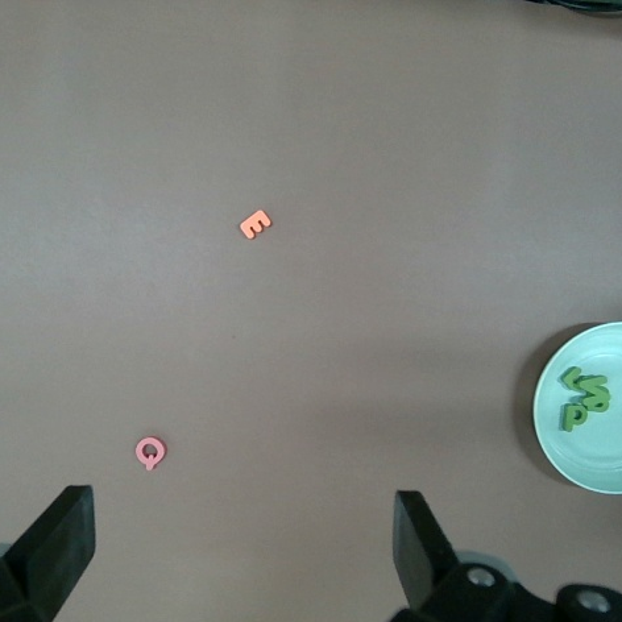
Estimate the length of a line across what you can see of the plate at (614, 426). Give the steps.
True size ≈ 19.7 cm
Edges: (614, 323), (614, 493)
Apparent size = 493 - 323 = 170 px
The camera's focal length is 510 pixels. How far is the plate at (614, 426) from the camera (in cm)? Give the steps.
Distance from the camera = focal length · true size / apparent size = 510 · 19.7 / 170 = 59.1 cm
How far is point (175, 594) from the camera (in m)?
0.62
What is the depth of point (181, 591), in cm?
61.6
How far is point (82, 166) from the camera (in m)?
0.59
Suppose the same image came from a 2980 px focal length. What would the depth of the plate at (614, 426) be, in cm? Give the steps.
Distance from the camera = focal length · true size / apparent size = 2980 · 19.7 / 170 = 345.3 cm
